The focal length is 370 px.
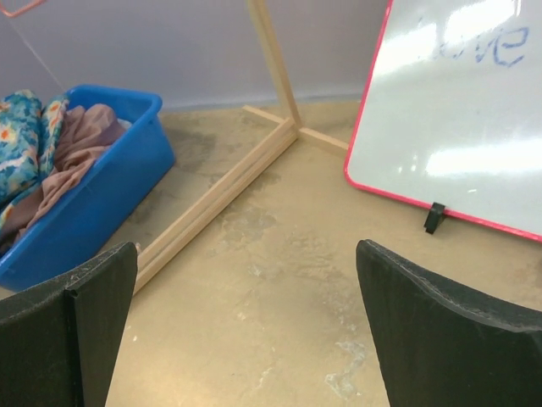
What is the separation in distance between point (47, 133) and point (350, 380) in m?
0.535

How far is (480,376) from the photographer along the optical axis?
0.072 metres

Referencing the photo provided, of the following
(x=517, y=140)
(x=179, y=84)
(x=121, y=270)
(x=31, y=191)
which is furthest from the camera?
(x=179, y=84)

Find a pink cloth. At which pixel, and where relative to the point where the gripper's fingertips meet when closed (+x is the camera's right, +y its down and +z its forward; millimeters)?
(80,136), offset (-302, -128, 437)

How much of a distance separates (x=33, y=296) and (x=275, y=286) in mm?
391

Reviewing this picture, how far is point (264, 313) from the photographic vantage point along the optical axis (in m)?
0.444

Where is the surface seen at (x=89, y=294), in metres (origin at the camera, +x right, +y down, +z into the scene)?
(-0.052, 0.026, 0.100)

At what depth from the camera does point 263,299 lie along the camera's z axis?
0.457 metres

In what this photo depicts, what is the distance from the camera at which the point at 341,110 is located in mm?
639

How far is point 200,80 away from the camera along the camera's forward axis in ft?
2.491

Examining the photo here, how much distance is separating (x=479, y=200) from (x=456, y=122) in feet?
0.299

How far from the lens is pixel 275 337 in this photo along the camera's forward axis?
422 mm

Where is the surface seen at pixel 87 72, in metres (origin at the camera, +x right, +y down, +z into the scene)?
(-0.434, -0.310, 0.846)

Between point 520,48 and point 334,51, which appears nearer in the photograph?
point 520,48

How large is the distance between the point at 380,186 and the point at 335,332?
19.4cm

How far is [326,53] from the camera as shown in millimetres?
622

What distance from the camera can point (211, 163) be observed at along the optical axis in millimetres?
655

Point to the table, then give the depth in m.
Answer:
(246, 254), 0.507 m

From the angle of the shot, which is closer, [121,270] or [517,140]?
[121,270]
